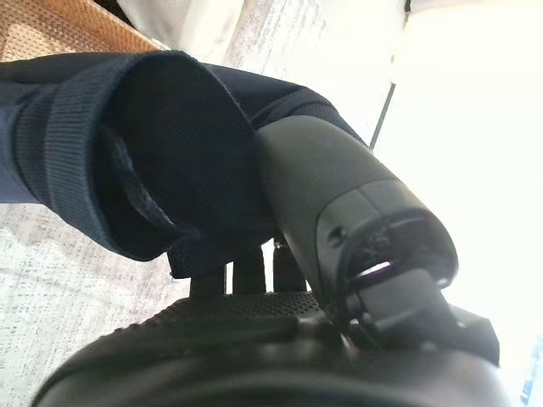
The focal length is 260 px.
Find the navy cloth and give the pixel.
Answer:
(127,145)

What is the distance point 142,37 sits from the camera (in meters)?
0.479
